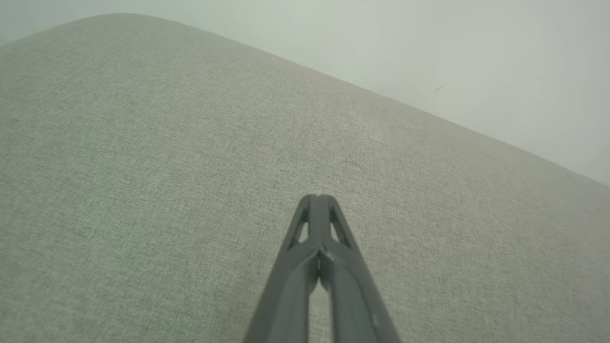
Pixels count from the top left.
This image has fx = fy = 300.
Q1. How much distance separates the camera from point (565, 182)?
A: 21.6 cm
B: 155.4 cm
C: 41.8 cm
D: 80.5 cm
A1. C

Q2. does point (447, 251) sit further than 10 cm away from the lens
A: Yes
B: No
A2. A

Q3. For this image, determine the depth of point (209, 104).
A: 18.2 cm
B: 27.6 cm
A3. B

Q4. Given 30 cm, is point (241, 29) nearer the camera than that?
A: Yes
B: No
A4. B

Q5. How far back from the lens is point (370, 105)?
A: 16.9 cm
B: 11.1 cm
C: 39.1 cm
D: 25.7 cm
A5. C

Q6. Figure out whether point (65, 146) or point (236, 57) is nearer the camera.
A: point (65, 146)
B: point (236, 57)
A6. A

